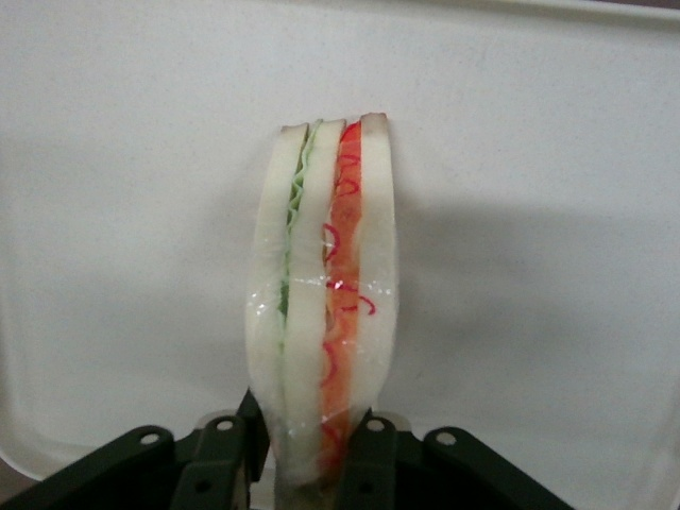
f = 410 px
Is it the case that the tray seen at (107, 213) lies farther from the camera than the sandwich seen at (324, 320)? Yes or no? yes
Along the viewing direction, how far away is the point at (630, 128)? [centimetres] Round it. I'd estimate 17 centimetres.
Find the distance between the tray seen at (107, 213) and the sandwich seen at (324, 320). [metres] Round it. Straight line: 0.14 metres.
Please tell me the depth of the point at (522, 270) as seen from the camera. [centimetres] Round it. 19 centimetres from the camera.
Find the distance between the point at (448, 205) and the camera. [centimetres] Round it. Its depth is about 19 centimetres.
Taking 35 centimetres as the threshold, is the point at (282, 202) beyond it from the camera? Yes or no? no
